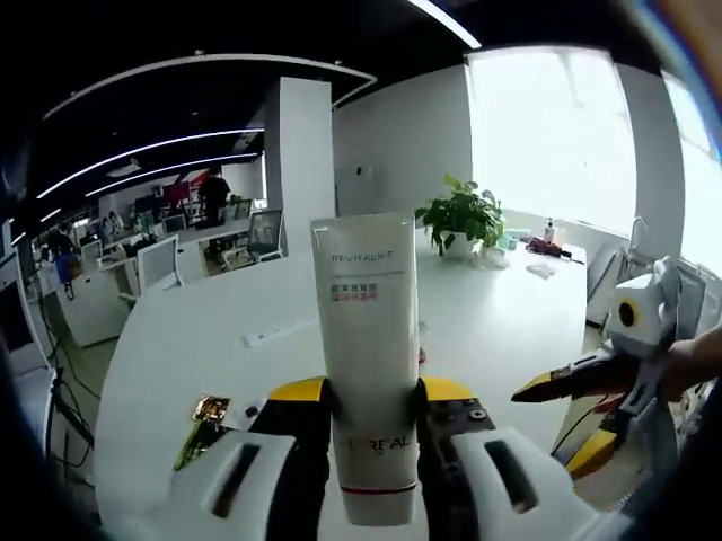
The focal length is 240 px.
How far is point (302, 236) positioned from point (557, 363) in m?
2.967

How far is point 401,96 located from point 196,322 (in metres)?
3.351

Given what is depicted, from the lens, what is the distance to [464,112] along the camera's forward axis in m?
2.013

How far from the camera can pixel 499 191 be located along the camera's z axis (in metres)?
2.058

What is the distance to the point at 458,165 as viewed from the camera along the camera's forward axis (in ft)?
7.522

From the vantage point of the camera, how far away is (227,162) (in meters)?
4.515

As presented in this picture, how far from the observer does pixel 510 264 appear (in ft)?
2.970

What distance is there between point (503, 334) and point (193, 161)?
6204mm

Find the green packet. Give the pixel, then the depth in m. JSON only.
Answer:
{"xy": [200, 427], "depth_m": 0.253}

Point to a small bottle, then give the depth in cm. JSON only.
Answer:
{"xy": [551, 230], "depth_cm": 111.5}

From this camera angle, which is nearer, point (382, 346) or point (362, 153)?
point (382, 346)

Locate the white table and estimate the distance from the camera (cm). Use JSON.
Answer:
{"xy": [202, 338], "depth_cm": 48.9}

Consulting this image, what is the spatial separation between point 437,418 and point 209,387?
46.3 cm

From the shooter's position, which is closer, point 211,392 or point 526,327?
point 211,392

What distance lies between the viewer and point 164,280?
1.301 m

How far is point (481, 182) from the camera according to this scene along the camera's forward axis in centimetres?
219.3

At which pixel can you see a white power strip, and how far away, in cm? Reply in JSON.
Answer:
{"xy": [278, 330], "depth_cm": 53.9}

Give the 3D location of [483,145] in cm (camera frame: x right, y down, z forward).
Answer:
(124.8, -131.5, 203.9)

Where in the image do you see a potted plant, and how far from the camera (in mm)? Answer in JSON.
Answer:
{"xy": [464, 214], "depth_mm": 866}

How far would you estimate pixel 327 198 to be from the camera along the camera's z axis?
120.65 inches

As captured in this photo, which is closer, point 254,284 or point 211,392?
point 211,392

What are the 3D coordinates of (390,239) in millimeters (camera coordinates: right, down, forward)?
(11, -13, 100)

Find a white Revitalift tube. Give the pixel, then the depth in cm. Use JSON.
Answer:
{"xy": [367, 338], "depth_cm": 9.6}
